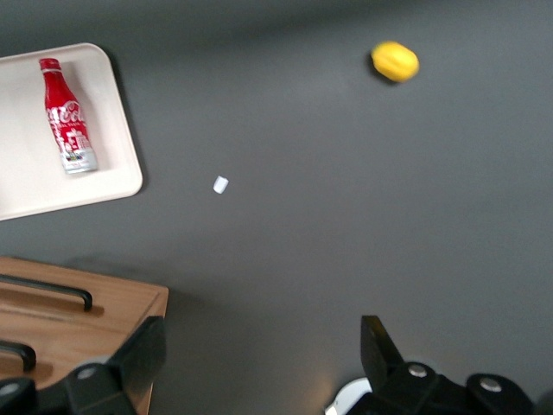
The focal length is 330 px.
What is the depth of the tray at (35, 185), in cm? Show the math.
Actual span ~ 27.5 cm
Edge pixels: (43, 50), (72, 206)
Span in pixels = sqrt((72 - 43)**2 + (206 - 50)**2) = 159 px
Depth = focal length * actual span / span in pixels = 330 * 27.5 / 159 = 57.1 cm
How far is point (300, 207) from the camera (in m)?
0.650
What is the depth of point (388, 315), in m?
0.706
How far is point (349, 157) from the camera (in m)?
0.634
